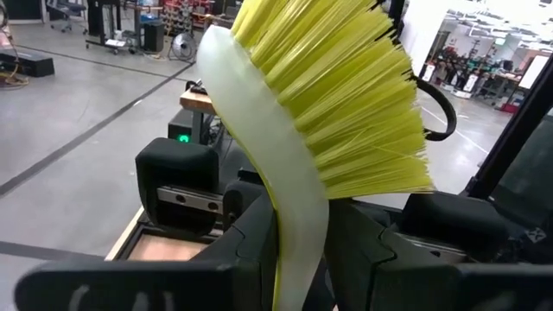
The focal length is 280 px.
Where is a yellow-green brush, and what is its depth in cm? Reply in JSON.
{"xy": [306, 73], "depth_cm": 8.2}
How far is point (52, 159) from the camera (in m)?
2.183
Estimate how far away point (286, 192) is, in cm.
8.9
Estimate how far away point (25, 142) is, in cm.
229.7
